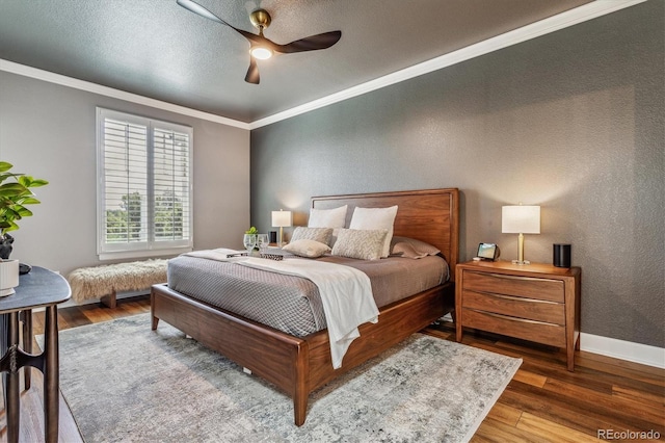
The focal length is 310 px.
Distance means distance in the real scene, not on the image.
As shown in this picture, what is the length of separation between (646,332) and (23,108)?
6.36 meters

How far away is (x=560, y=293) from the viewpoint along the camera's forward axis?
2295 mm

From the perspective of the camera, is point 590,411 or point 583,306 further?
point 583,306

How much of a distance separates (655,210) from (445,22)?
2215 mm

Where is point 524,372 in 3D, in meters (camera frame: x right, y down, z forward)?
(1.37, 1.08, 2.24)

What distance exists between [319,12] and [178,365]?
301 cm

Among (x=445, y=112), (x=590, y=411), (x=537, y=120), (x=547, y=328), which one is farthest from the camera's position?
(x=445, y=112)

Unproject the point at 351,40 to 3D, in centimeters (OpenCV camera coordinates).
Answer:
(19, -175, 303)

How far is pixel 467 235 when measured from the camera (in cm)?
328

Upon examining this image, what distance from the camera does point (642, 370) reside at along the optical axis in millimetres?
2256

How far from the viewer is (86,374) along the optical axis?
2.19 metres

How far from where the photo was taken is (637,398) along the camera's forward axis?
1.91 metres

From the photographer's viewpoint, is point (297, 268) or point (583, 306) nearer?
point (297, 268)

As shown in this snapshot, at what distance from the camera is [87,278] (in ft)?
11.7

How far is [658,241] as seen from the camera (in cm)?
231

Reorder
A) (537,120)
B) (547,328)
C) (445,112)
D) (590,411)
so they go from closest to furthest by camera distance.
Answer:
(590,411), (547,328), (537,120), (445,112)

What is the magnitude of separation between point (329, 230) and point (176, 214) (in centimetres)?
272

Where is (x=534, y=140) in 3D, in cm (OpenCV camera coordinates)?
(183, -73, 285)

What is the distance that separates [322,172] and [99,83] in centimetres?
309

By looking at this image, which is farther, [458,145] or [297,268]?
[458,145]

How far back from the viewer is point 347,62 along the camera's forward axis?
11.5ft

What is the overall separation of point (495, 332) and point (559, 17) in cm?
271

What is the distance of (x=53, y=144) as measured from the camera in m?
3.77
